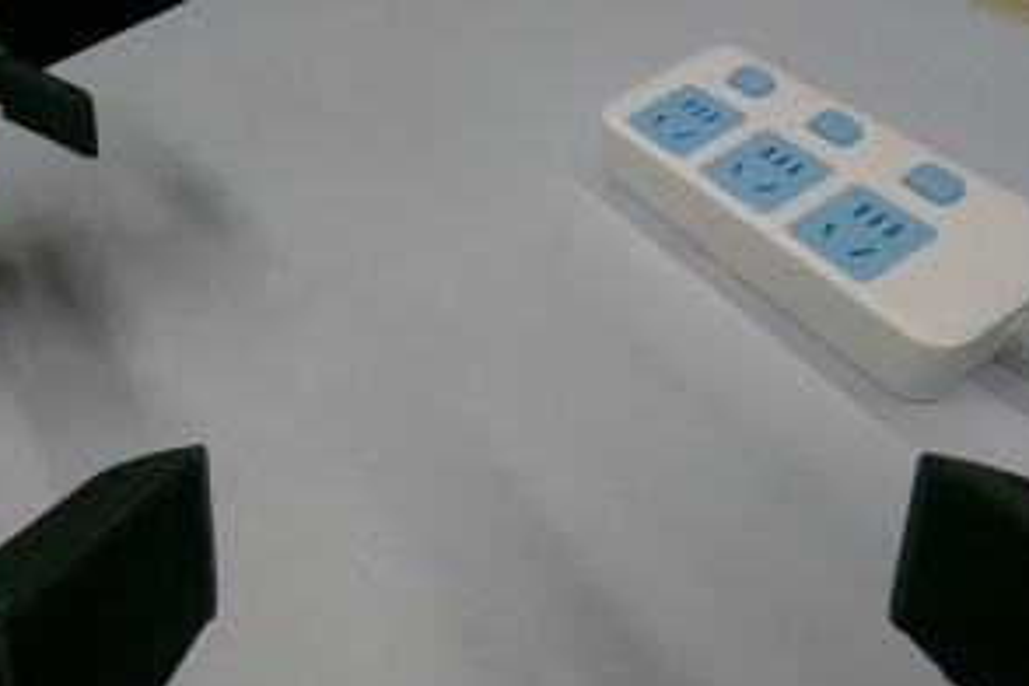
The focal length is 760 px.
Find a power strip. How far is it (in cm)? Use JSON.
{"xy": [890, 246], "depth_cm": 23.9}
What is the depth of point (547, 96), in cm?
36.4
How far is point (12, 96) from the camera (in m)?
0.291
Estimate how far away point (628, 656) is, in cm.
21.3
